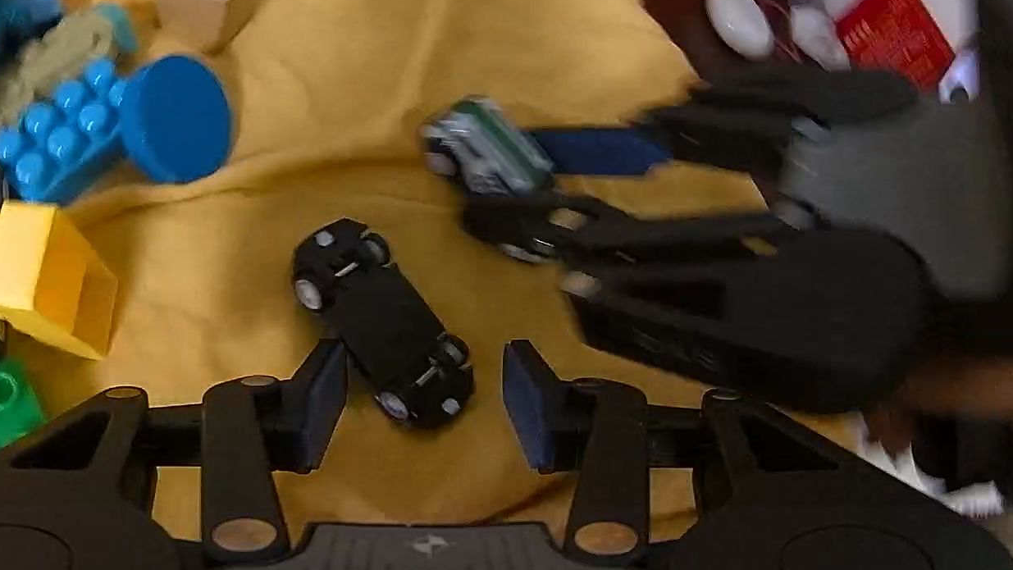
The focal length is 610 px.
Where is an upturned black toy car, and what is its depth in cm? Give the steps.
Position in the image: (384, 323)
Endpoints: (312, 234), (455, 418)
Size in pixels = sqrt((455 - 312)^2 + (418 - 234)^2) = 233 px
Real size ≈ 6.5 cm
Distance from the camera = focal length * real size / size in pixels = 610 * 6.5 / 233 = 17.0 cm
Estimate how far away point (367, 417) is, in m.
0.164
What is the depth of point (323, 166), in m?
0.192
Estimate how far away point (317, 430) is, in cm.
10.5
